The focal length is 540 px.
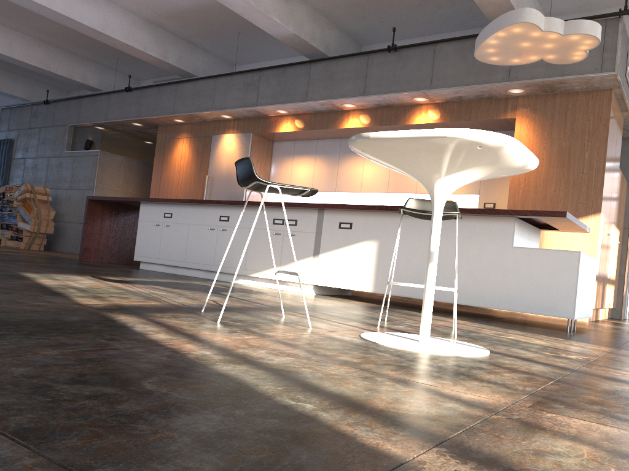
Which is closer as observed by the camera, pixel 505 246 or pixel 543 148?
pixel 505 246

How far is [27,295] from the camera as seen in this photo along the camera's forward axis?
9.34ft

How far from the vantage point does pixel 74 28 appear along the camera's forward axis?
26.9 ft

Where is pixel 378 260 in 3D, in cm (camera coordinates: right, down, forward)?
(40, 13, 536)

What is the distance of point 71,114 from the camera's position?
11.6 metres

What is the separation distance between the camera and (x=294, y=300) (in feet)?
15.3

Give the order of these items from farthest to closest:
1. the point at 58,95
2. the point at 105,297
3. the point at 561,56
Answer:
the point at 58,95 → the point at 561,56 → the point at 105,297

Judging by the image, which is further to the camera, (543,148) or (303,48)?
(303,48)

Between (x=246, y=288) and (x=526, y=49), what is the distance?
12.1ft

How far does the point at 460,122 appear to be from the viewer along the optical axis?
733 centimetres

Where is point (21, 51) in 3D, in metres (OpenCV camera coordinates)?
(-5.82, -3.62, 10.02)

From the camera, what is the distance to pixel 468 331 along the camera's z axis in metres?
3.52

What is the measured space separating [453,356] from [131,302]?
1.85 m

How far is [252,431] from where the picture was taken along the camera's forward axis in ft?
3.39

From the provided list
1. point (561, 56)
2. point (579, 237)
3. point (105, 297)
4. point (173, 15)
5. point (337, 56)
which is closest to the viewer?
point (105, 297)

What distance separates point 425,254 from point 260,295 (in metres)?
1.58

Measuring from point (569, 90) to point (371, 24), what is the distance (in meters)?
3.14

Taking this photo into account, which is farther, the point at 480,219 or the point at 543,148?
the point at 543,148

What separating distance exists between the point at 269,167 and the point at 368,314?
20.6 feet

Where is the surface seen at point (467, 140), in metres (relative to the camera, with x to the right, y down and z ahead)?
(0.54, -0.44, 2.24)

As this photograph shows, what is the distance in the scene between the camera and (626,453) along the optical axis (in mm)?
1154

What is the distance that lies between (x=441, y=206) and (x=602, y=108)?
469cm

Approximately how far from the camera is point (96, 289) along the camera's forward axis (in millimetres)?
3665
